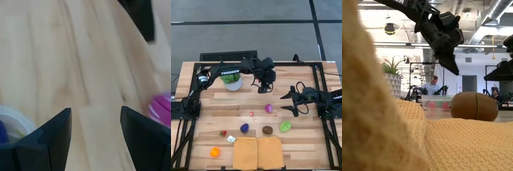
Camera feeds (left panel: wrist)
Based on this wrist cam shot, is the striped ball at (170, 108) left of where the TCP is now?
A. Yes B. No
B.
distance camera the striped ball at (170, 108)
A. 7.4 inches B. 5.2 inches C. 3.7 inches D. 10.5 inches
A.
